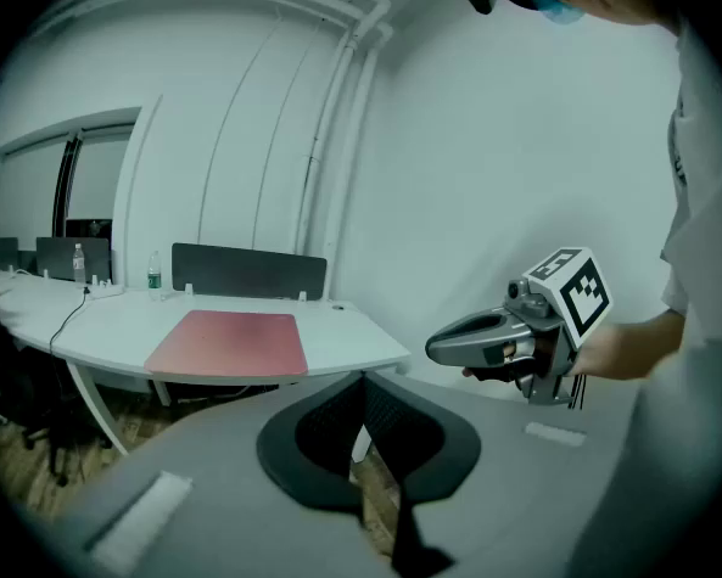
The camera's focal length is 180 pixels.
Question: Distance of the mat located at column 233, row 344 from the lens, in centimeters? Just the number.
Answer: 48.0

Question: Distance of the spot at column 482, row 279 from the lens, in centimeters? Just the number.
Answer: 51.3

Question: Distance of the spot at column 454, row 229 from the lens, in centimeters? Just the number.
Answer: 60.0

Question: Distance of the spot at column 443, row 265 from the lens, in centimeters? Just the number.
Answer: 63.7

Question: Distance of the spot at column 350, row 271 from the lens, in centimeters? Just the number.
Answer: 118.8

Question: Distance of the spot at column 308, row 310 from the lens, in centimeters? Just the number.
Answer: 87.8

